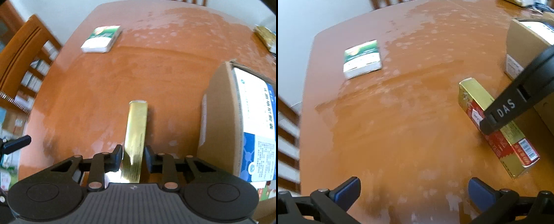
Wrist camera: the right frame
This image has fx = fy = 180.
how far is the cardboard box at (530, 51) from the spot at pixel (411, 16) in real life
Give it in cm.
=> 36.8 cm.
What's the distance from my viewpoint to the cardboard box at (530, 51) in cm?
=> 19.4 cm.
Report the depth value at the wooden table at (417, 92). Give it in cm.
=> 27.5 cm.
Which one's nearer, the spot at pixel (365, 154) or the spot at pixel (453, 52)?
=> The spot at pixel (365, 154).
Looking at this photo, what's the depth of the spot at pixel (303, 115) in cm?
=> 28.5 cm.
Estimate depth: the spot at pixel (409, 162). Give it in cm.
=> 20.7 cm.
How far is the spot at pixel (303, 115) away from the wooden table at (417, 92) in cm?
=> 20.3 cm.
Who is nearer to the camera, the spot at pixel (411, 16) or the spot at pixel (361, 147)?
=> The spot at pixel (361, 147).
